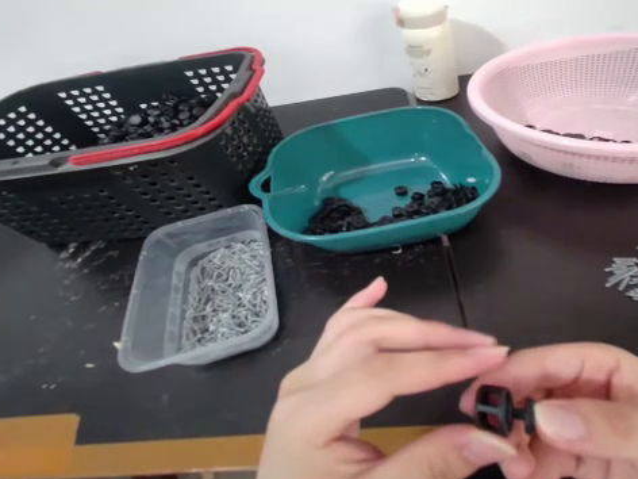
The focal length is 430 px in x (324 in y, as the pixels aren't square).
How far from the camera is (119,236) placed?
0.55 meters

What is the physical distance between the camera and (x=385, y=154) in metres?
0.47

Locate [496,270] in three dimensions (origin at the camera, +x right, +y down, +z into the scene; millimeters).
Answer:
(198, 45, 491)

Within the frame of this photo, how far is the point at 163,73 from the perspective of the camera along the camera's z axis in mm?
529

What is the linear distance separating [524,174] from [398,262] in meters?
0.19

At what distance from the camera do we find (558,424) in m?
0.15

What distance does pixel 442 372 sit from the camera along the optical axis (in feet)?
0.54

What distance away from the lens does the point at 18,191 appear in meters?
0.46

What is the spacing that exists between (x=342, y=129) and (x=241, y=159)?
125mm

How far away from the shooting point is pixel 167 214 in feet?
1.60

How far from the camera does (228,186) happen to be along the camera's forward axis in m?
0.45

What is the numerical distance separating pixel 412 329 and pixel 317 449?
0.193 feet

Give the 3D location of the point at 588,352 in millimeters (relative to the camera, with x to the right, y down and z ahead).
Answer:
(114, 62, 193)

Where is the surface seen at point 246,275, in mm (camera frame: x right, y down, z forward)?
(-67, 41, 444)

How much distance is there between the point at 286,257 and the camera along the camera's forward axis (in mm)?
456
